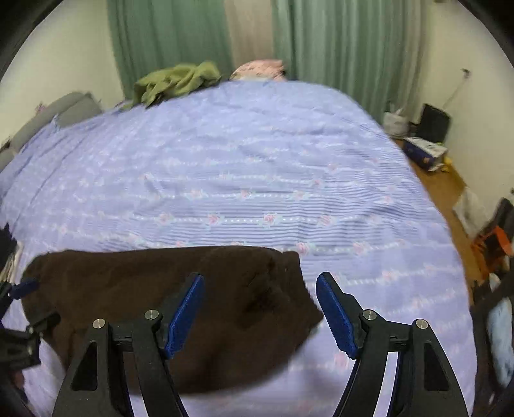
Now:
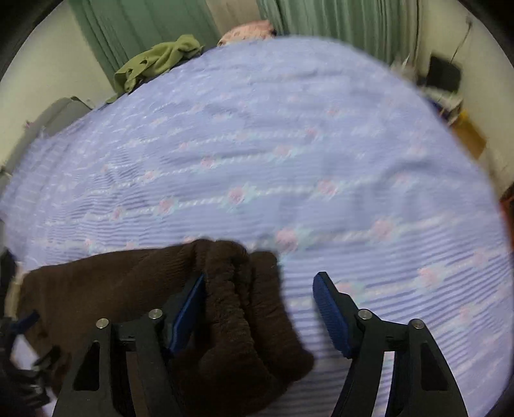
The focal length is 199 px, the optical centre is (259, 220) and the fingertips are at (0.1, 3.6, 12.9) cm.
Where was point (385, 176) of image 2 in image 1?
[363, 215]
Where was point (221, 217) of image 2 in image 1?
[259, 231]
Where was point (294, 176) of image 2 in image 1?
[306, 211]
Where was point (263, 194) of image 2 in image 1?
[287, 220]
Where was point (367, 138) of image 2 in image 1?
[355, 188]
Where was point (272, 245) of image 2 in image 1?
[295, 250]
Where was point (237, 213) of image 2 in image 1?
[270, 230]
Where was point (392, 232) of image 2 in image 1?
[364, 249]
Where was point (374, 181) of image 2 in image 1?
[356, 218]
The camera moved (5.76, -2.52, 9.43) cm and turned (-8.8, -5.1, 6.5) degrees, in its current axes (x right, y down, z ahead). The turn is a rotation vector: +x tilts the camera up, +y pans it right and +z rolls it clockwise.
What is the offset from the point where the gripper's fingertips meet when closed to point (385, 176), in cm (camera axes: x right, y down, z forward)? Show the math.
Same point in image 1: (363, 215)
Lens distortion: too large to triangulate
Estimated depth ≈ 16.6 cm
Right of the camera ≈ 12.5 cm
Down from the camera ≈ -4.4 cm
Offset = (right, down, depth) - fingertips = (12.5, -4.4, 16.6) - (0.1, 3.6, 12.9) = (12.4, -8.0, 3.7) cm
If I closed now, would that point be between the fingertips? no
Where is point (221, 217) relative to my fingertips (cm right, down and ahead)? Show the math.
Same point in image 1: (259, 231)
Lens distortion: small
Without the rotation = (259, 231) rotated by (8.8, 5.1, -6.5) degrees = (276, 199)
Disparity in x = 276 - 221 = 55 px
Pixels from centre = 276 - 259 = 17 px
Depth = (focal length · move right - pixels from centre · move ahead) / disparity = (199 · 5.76 - 17 · 9.43) / 55 = (1146.24 - 160.31) / 55 = 985.93 / 55 = 17.9 cm
Right of the camera = (x - centre x) · depth / focal length = (221 - 259) · 17.9 / 199 = -3.4 cm
Down from the camera = (y - centre y) · depth / focal length = (217 - 220) · 17.9 / 199 = -0.3 cm
Offset = (right, down, depth) - fingertips = (-3.4, -0.3, 17.9) - (0.1, 3.6, 12.9) = (-3.5, -3.9, 5.0) cm
If I closed now, would that point be between the fingertips? no
